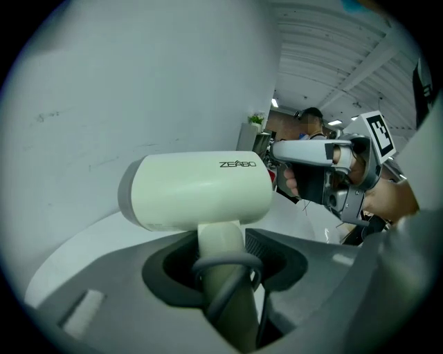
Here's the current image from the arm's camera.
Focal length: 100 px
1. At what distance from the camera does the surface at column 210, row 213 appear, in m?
0.09m
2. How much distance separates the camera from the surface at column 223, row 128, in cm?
56cm
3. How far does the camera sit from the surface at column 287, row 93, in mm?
2438mm
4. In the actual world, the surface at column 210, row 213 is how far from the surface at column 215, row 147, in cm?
53cm
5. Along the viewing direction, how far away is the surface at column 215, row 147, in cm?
58cm
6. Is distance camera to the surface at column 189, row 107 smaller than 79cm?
Yes
